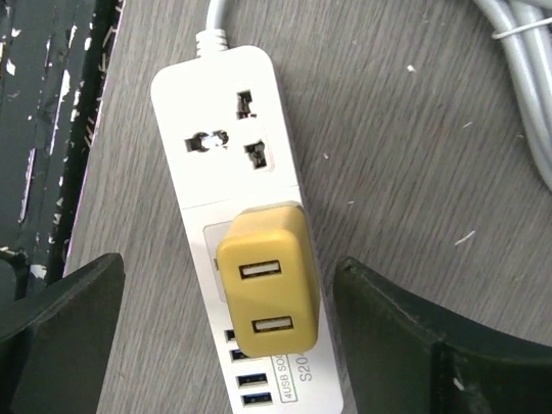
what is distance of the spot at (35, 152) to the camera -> 8.1 in
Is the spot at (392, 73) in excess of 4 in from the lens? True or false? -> True
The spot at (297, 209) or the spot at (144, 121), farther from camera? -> The spot at (144, 121)
